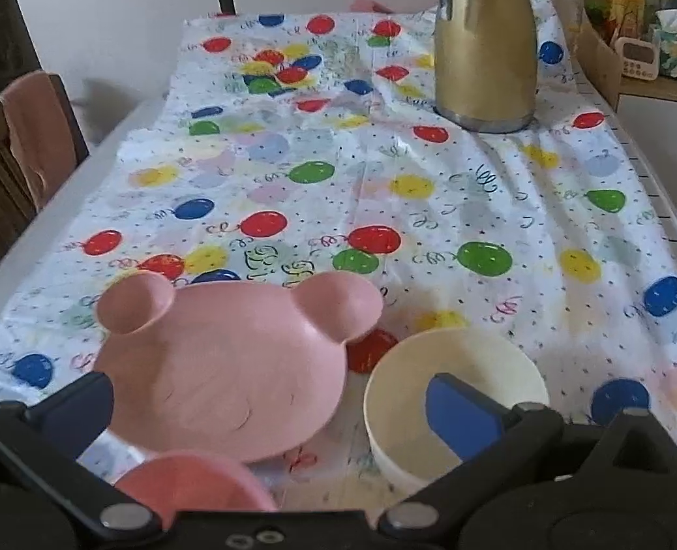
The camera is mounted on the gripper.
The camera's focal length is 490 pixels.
**Roughly how far is the table near (21, 263) from the gold thermos jug near (484, 35) in the actual scene?
(a) 333 millimetres
(b) 609 millimetres**
b

**What is the depth value of the gold thermos jug near (484, 35)?
(a) 932 millimetres
(b) 1722 millimetres
(c) 504 millimetres**
c

**Please determine whether the table near (21, 263) is closer to the camera than pixel (45, 134).
(a) Yes
(b) No**
a

**Compute the depth of pixel (426, 145) in camera coordinates.
(a) 139 millimetres
(b) 347 millimetres
(c) 220 millimetres
(d) 548 millimetres**
d

